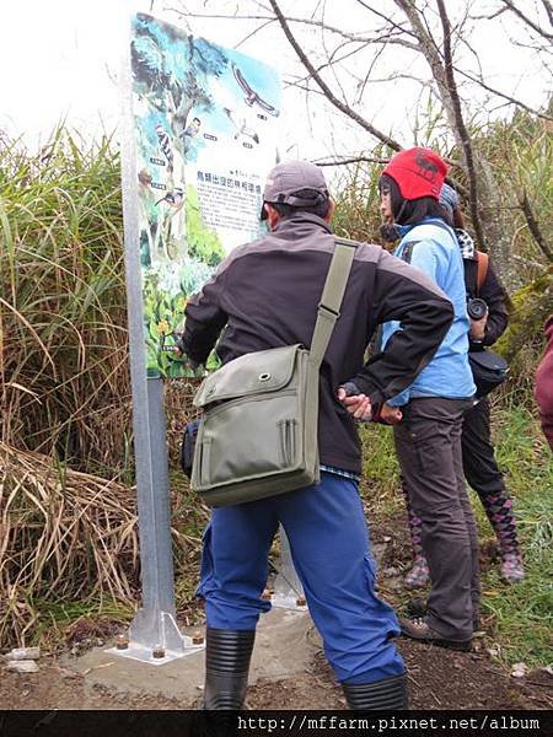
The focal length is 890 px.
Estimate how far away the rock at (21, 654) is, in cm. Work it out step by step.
Edges: (5, 654), (40, 654)
Real size ~ 13.9 cm
Size in the image = 40 - 5 = 35 px
Distance = focal length * real size / size in the image = 890 * 13.9 / 35 = 353.5 cm
